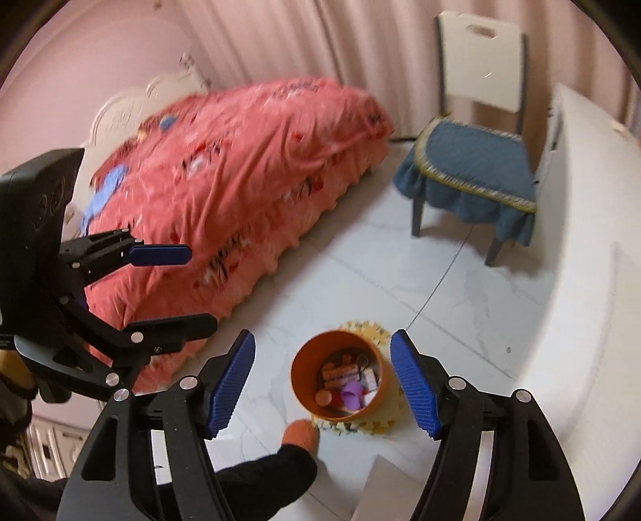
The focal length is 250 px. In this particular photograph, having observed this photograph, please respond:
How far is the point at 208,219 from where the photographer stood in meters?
0.709

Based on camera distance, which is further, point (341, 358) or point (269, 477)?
point (341, 358)

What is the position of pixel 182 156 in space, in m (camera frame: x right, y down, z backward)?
(-0.607, -0.513, -0.894)

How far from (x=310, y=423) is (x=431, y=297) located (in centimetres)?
63.2

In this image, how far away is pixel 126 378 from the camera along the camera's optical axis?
73 millimetres

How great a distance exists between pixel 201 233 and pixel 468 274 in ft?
3.232

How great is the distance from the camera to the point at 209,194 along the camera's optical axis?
69.9 centimetres

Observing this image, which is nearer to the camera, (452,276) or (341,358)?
(341,358)

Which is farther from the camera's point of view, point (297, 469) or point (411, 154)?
point (411, 154)

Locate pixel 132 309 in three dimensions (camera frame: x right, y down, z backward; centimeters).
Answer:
(-60.4, 12.2, -62.5)

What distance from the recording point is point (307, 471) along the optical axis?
21.87 inches

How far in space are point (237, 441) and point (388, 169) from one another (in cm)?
151.9

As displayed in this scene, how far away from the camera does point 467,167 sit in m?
0.612

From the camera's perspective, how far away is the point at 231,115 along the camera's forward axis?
0.998 metres

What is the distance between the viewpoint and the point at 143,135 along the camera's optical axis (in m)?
1.655

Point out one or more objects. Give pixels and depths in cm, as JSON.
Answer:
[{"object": "orange trash bin", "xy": [300, 378], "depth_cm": 57.9}, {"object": "orange sock", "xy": [300, 435], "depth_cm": 68.8}, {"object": "purple cup", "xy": [352, 394], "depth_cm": 66.6}]

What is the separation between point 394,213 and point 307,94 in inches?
26.57

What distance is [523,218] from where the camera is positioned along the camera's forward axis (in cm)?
54.3
